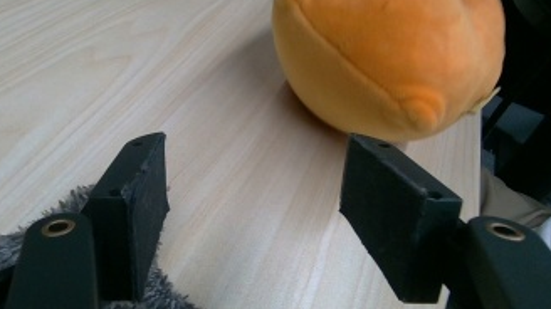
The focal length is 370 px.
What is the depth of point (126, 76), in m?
0.219
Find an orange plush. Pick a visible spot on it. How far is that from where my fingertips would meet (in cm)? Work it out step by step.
Where the fingertips would meet: at (254, 160), depth: about 11.4 cm
Orange plush: at (378, 36), depth: about 16.7 cm
Forward = object depth - fingertip depth = 16.7 - 11.4 = 5.3 cm
Right of the fingertips: about 6.2 cm
Down from the fingertips: about -5.4 cm
Distance = sqrt(forward^2 + right^2 + down^2) = sqrt(5.3^2 + 6.2^2 + (-5.4)^2) = 9.8 cm
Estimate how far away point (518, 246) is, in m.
0.061
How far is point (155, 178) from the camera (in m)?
0.092
